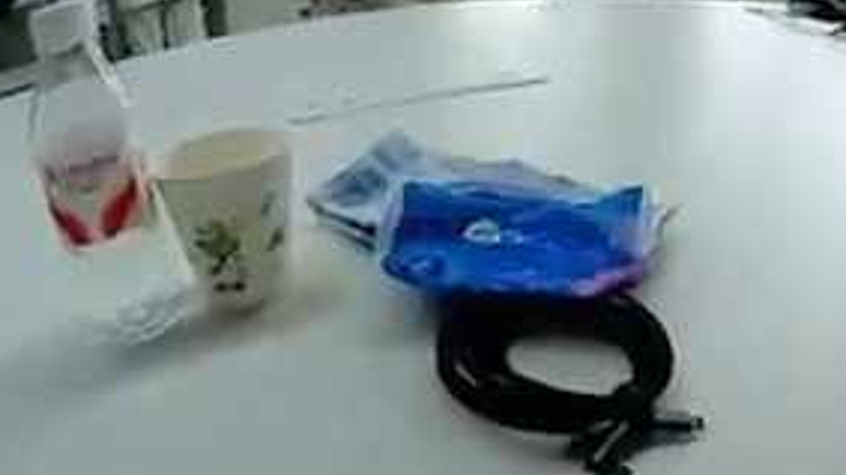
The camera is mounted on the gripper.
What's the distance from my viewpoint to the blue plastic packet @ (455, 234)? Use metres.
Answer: 0.325
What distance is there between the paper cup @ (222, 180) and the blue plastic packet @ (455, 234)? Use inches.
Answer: 4.8
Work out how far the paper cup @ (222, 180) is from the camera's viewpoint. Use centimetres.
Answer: 27.1
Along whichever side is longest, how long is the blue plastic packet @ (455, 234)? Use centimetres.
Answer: 13.5
